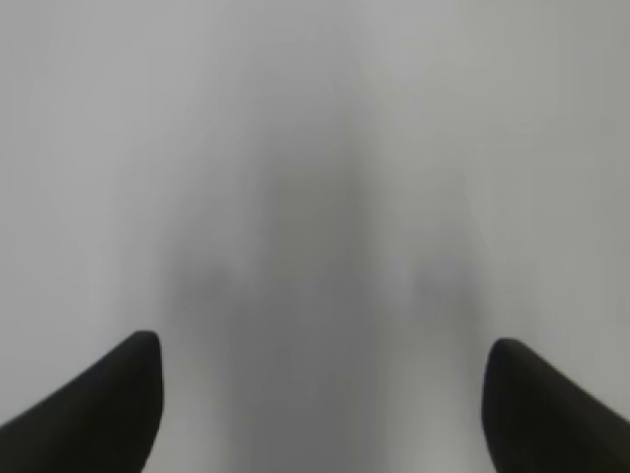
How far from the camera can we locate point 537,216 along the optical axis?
0.739 ft

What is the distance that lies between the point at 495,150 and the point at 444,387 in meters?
0.105

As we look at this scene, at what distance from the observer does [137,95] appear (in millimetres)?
278

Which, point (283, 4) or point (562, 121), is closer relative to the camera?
point (562, 121)

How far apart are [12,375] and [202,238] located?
106 millimetres

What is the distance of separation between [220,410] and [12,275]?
0.125m

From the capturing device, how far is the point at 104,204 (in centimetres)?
26.4

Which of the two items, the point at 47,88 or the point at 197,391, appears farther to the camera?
the point at 47,88

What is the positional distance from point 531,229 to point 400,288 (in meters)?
0.060

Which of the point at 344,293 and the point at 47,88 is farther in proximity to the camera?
the point at 47,88

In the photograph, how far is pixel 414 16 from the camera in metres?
0.262

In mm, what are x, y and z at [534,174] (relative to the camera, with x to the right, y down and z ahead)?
(95, -27, 230)

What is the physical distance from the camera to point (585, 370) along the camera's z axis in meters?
0.207

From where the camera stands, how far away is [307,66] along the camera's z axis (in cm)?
26.5

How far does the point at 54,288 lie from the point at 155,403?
0.167m

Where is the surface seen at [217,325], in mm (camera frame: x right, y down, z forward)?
(-43, 40, 238)

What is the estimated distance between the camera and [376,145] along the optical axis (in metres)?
0.247

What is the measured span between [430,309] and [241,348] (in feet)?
0.272

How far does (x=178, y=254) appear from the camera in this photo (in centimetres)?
25.0

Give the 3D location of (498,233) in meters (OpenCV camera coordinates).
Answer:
(0.078, -0.001, 0.226)

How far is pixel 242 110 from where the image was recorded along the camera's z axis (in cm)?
26.5
